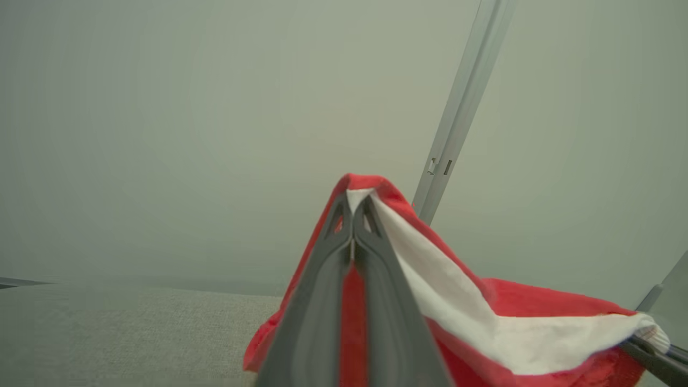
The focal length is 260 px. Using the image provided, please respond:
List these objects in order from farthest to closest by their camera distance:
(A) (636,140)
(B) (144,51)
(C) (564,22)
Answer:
(A) (636,140) > (C) (564,22) > (B) (144,51)

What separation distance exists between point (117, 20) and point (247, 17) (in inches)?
6.29

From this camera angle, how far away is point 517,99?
440 mm

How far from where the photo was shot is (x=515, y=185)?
0.509 meters

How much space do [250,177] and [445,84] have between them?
0.344 m

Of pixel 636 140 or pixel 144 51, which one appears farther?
pixel 636 140

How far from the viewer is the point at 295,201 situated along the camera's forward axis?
17.77 inches

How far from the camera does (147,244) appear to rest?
45.2 cm

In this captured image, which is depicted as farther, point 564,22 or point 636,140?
point 636,140

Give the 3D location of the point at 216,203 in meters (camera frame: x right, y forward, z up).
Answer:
(-0.211, 0.433, -0.027)

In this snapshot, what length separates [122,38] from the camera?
32.0 cm

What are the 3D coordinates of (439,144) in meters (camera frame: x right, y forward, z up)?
(0.164, 0.455, 0.073)

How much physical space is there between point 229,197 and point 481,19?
0.479 metres

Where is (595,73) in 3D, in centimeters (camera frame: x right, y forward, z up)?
(44.6, 44.8, 20.3)

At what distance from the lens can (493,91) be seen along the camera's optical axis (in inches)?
16.93

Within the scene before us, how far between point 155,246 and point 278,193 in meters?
0.246

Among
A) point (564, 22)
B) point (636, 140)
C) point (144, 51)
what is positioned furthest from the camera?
point (636, 140)

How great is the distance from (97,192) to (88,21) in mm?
250

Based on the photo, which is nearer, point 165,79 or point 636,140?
point 165,79

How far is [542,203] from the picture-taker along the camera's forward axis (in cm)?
54.3

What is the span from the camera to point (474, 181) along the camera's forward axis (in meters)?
0.497

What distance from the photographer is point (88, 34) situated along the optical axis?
1.021 feet

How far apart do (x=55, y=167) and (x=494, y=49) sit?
70.0 centimetres
